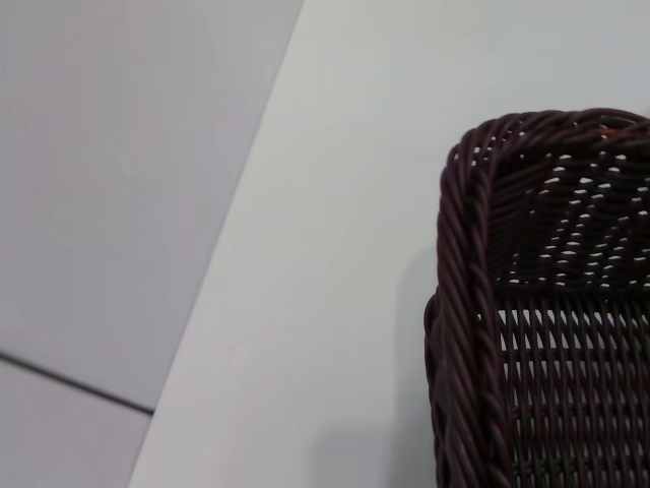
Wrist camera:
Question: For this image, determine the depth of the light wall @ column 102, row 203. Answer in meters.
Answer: 0.381

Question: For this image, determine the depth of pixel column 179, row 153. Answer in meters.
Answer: 0.433

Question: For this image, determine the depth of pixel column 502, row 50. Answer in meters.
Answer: 0.517

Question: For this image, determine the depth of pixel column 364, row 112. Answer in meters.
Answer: 0.508

